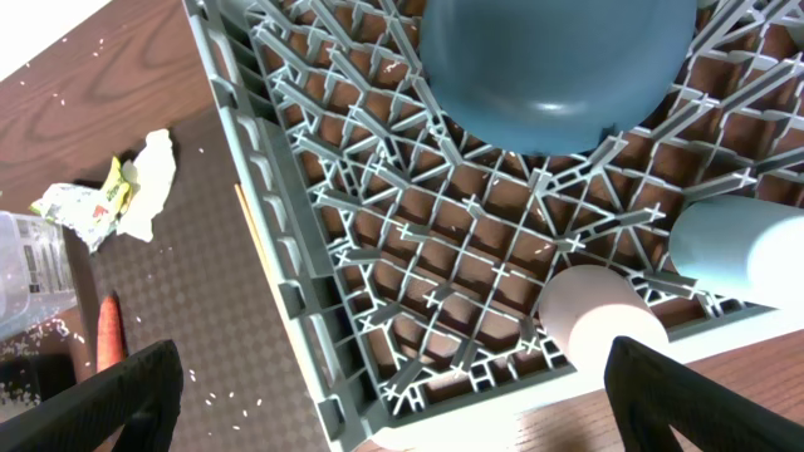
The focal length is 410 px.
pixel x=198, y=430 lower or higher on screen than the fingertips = lower
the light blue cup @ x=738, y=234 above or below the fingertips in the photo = above
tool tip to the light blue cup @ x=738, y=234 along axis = 15.0 centimeters
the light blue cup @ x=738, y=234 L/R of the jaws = right
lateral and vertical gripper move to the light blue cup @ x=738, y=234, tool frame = right: 20.5 centimeters / down: 3.6 centimeters
